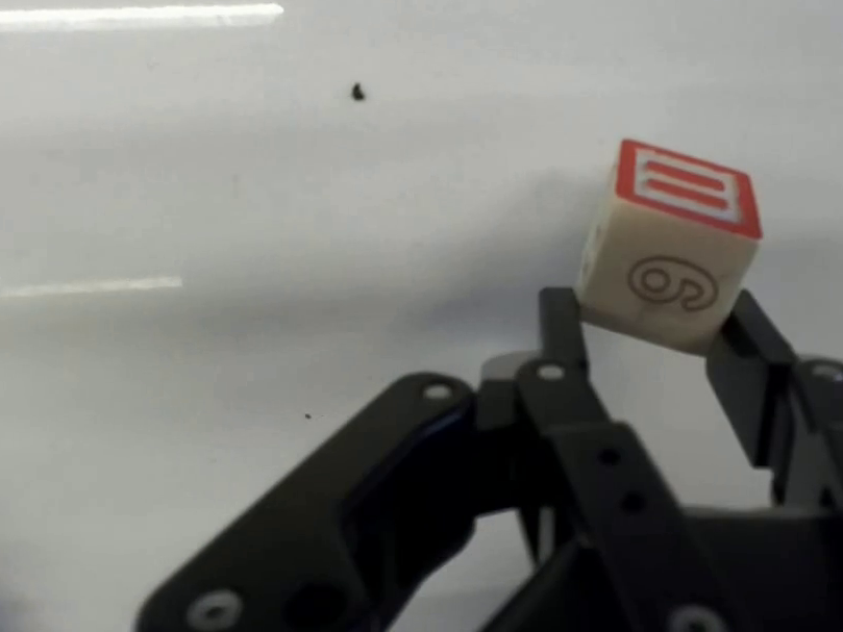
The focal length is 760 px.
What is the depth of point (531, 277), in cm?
21.3
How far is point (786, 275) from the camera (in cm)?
22.1
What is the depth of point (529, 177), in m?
0.199
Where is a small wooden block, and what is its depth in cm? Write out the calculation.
Pixel: (670, 243)
Edges: (639, 339), (702, 161)
Apparent size = √((702 − 639)² + (339 − 161)²) = 189 px
Real size ≈ 3.9 cm
Depth = focal length × real size / apparent size = 760 × 3.9 / 189 = 15.7 cm
